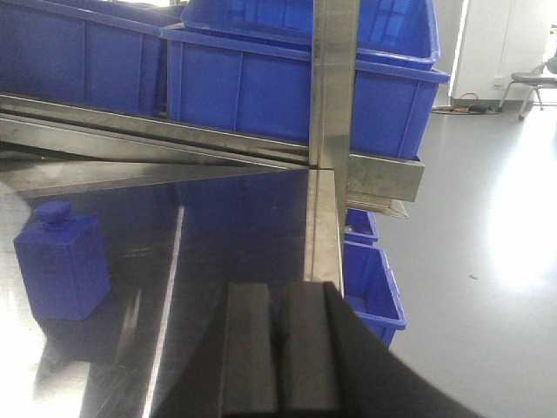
Input: What's the z-distance of the spot at (56,138) from the camera, in centimetres? Roughly is fine. Just the number.
Output: 69
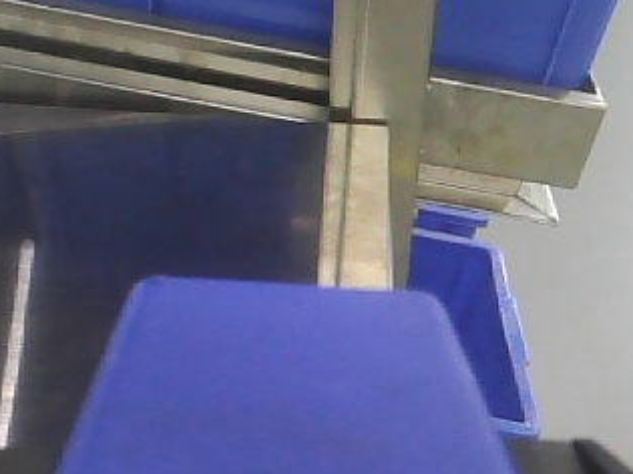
Input: What's the z-distance of the spot at (579,79) from the camera, in centimetres? Roughly is fine. Just the number.
Output: 72
